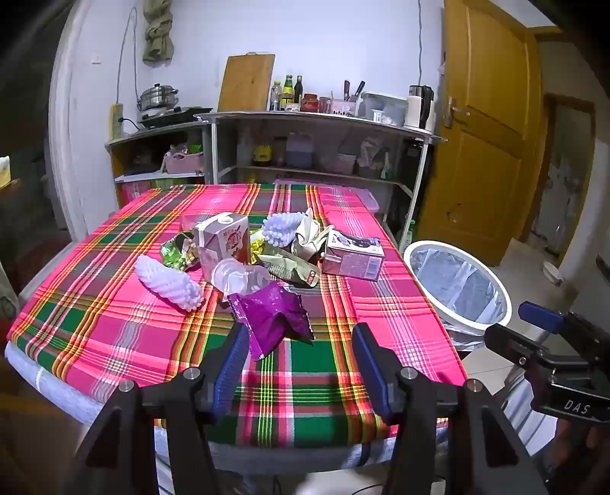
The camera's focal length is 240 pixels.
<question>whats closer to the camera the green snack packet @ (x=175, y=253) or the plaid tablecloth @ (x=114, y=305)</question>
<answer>The plaid tablecloth.</answer>
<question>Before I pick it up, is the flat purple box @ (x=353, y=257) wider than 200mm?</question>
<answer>no</answer>
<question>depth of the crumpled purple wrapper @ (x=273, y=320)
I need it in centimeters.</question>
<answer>About 18.2cm from the camera.</answer>
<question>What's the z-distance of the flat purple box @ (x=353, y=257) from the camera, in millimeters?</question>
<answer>It's about 271mm away.</answer>
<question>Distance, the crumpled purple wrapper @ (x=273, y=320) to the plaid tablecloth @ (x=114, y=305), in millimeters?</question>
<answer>Best guess: 198mm.</answer>
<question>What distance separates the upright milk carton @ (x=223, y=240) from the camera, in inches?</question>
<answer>I'd say 8.7in.</answer>
